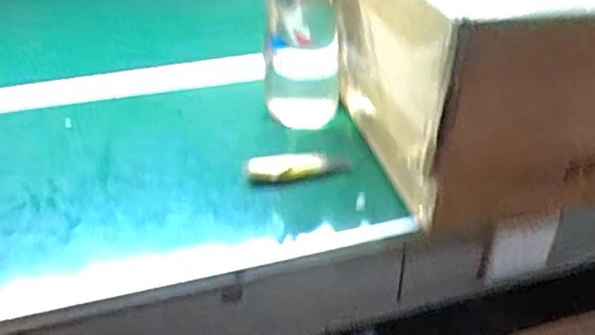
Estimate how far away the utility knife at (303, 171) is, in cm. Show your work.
Opposite edges: (245, 176), (347, 164)
Physical size across the line of sight ≈ 10.7 cm
Size in the image = √((347 − 245)² + (176 − 164)²) = 103 px
Focal length ≈ 610 px
Depth = focal length × physical size / size in the image = 610 × 10.7 / 103 = 63.4 cm
